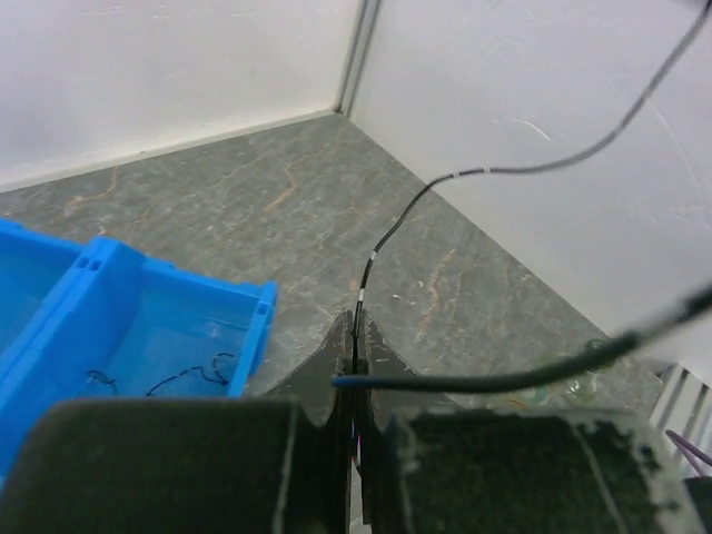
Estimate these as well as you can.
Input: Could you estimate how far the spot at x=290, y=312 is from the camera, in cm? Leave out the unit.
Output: 51.2
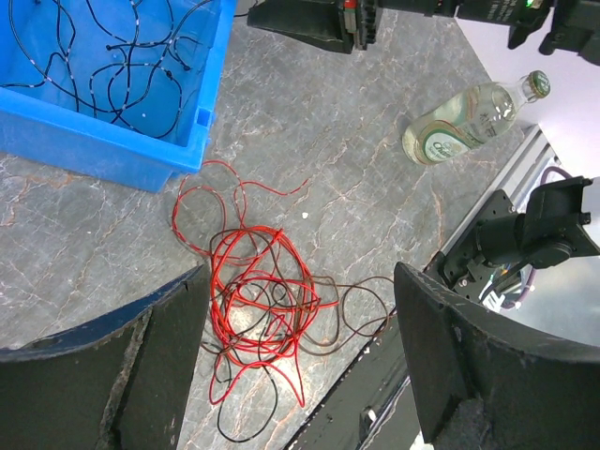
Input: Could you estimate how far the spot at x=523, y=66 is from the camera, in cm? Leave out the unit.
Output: 61.8
